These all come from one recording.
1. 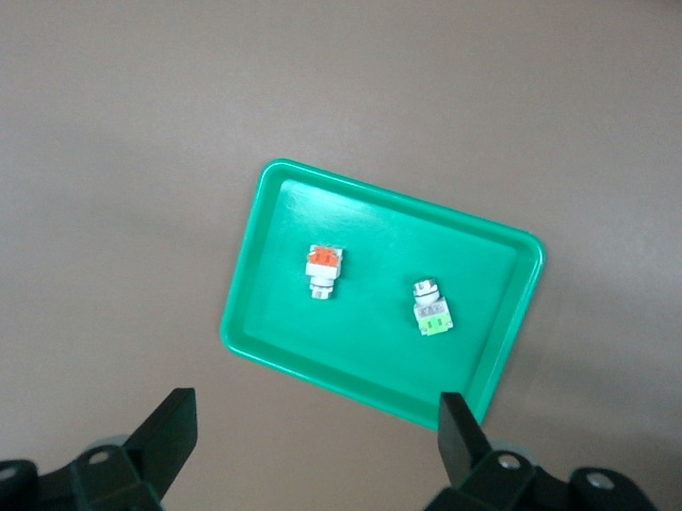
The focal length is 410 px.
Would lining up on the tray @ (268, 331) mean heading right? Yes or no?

No

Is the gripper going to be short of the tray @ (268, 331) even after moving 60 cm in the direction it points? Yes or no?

No

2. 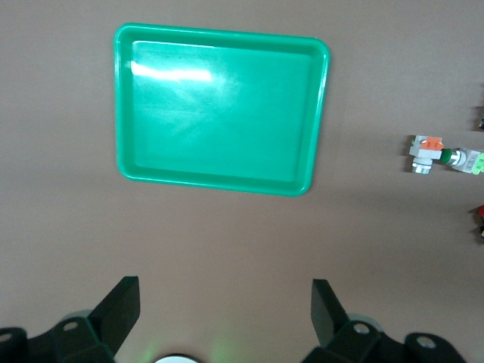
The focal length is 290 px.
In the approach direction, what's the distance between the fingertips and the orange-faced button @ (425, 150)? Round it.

32 cm

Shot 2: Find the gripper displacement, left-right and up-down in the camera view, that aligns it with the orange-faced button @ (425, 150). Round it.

Right by 30 cm; up by 9 cm

